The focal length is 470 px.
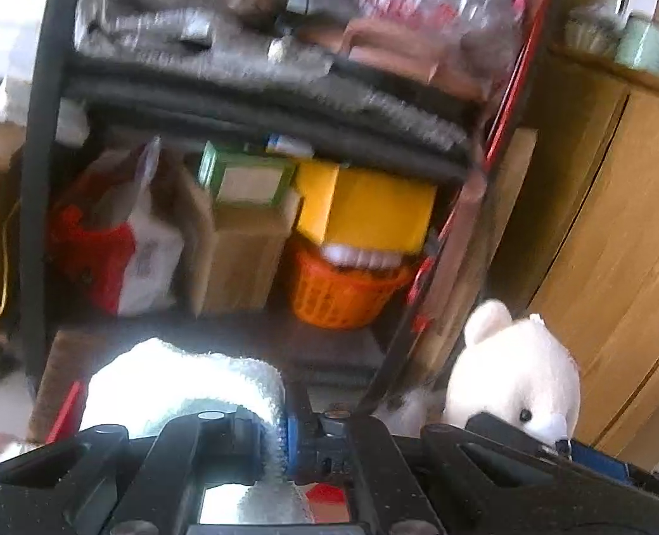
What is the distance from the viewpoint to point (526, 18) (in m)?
0.502

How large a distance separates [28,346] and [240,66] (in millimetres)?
465

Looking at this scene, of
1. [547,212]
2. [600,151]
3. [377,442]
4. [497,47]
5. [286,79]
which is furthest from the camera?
[547,212]

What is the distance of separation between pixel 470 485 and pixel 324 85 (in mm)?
482

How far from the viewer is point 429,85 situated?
516 millimetres

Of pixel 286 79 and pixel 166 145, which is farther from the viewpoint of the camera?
pixel 166 145

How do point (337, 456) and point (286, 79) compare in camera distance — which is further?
point (286, 79)

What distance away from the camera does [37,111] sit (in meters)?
0.412

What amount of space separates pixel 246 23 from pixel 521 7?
0.337 metres

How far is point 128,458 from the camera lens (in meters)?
0.081

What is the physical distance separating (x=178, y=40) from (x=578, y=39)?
0.766 meters

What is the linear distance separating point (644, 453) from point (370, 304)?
549 millimetres

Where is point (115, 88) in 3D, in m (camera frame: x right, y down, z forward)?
(-0.220, -0.192, 0.437)

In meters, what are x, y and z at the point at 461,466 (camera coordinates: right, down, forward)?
(0.025, 0.036, 0.079)

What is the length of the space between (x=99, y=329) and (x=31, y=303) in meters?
0.112

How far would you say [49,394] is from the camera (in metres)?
0.360

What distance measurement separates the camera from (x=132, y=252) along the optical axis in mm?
618

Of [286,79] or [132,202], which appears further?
[132,202]

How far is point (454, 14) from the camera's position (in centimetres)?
46.5

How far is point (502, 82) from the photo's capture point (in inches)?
22.07

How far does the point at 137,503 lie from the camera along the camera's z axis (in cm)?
6.1

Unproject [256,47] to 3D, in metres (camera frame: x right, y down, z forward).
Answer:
(-0.071, -0.229, 0.452)

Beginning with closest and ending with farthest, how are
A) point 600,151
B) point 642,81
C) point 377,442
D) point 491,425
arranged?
point 377,442, point 491,425, point 642,81, point 600,151
